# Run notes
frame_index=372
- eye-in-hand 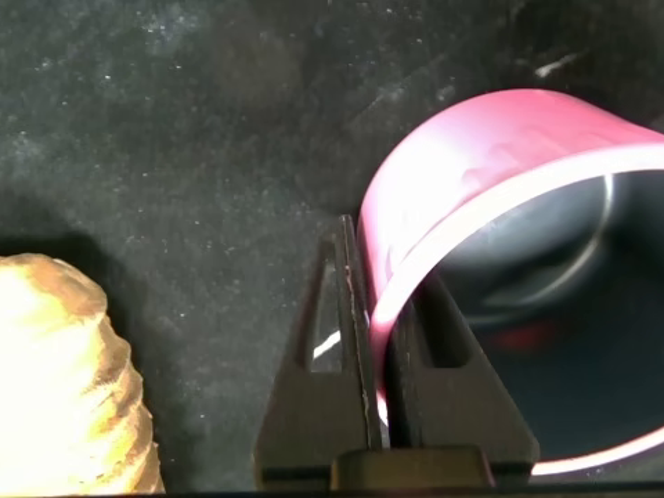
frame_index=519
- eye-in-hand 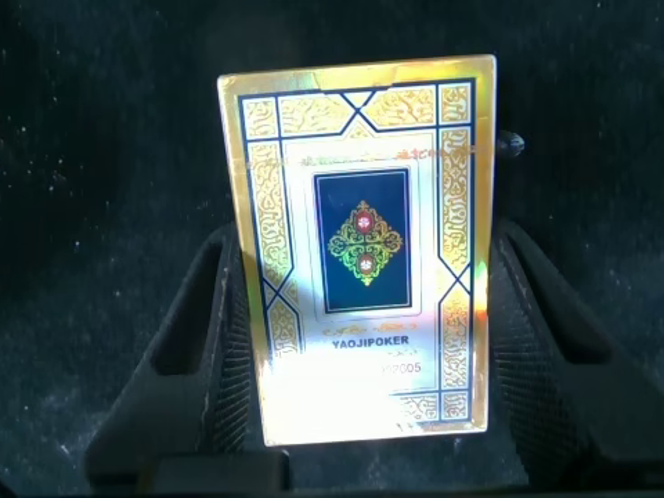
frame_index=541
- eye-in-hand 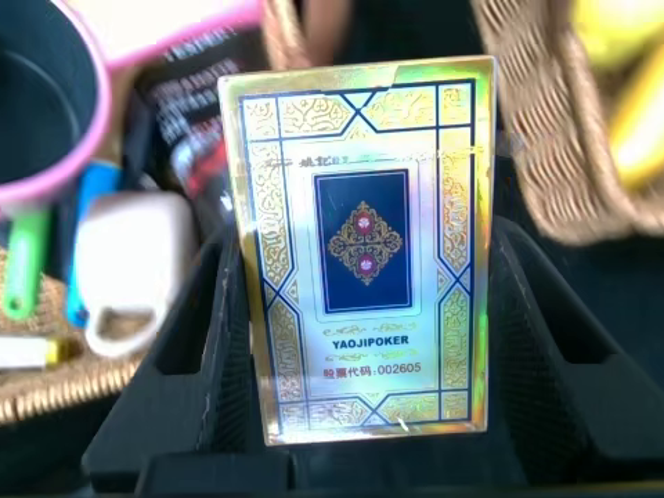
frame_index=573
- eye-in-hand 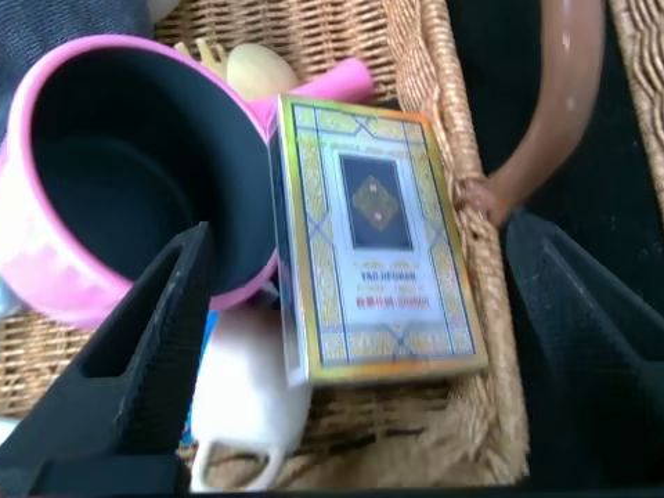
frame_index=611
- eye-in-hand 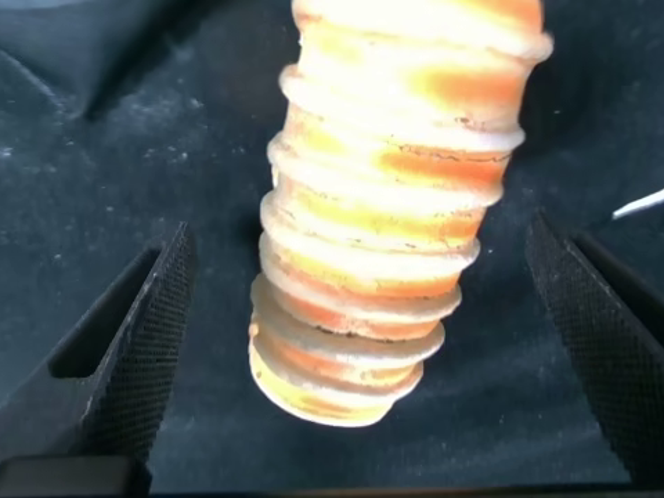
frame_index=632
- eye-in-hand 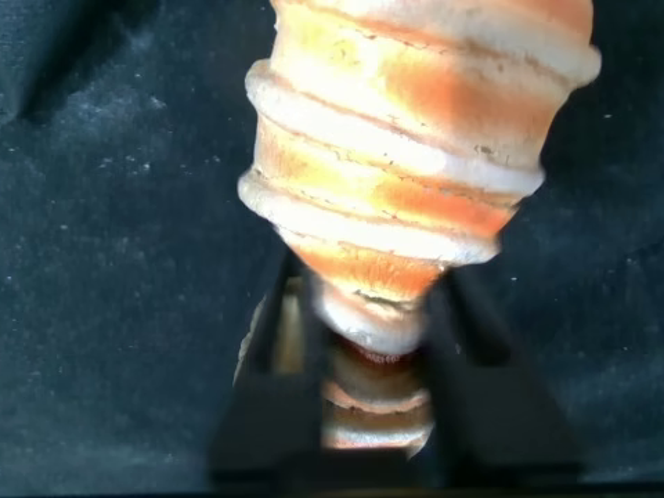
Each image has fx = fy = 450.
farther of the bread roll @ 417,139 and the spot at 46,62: the spot at 46,62
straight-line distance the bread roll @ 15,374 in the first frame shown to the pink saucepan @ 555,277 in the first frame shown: 137 mm
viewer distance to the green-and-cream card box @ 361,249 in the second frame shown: 97 mm
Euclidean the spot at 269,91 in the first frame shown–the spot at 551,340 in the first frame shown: 92 mm
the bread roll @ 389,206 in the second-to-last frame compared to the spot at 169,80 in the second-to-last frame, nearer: the bread roll @ 389,206 in the second-to-last frame
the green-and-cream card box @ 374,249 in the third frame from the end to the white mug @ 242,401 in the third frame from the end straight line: 69 mm
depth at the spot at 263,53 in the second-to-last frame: 125 mm
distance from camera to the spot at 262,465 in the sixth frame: 62 mm
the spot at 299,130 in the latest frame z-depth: 70 mm
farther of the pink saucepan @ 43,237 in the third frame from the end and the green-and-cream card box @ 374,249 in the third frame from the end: the green-and-cream card box
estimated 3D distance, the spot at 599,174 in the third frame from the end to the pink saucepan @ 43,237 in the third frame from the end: 237 mm
